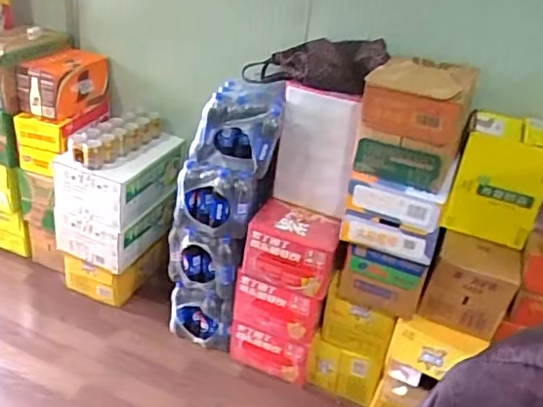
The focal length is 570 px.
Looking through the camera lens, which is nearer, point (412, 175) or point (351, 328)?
point (412, 175)

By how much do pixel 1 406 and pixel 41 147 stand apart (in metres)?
0.906

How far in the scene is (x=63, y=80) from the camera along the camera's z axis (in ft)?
6.725

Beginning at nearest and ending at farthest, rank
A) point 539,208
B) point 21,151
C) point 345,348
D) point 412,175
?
point 412,175 → point 539,208 → point 345,348 → point 21,151

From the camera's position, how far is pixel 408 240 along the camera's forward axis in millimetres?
1605

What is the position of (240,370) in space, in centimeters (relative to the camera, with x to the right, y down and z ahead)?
(-11.2, 58.9, 202.4)

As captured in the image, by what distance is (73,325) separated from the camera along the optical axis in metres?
2.147

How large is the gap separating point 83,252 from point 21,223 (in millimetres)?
444

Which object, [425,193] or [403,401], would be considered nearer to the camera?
[425,193]

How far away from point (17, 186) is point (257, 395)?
1237 mm

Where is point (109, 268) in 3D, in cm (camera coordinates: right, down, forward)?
(-62.8, 25.4, 216.6)

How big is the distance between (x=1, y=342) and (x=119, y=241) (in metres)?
0.542

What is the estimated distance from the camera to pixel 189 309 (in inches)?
80.45

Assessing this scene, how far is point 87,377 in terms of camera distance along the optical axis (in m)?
1.910

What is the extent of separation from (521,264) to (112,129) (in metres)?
1.411

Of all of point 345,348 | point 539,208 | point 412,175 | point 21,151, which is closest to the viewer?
point 412,175

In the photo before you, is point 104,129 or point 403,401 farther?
point 104,129

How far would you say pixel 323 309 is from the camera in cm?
186.7

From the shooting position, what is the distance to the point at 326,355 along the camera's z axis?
75.71 inches

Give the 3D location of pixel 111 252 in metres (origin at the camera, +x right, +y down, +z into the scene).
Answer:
(-0.594, 0.181, 2.072)

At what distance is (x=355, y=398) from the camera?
6.396 feet

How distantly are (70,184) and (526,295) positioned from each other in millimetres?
1509

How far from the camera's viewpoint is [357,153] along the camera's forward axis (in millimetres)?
1561
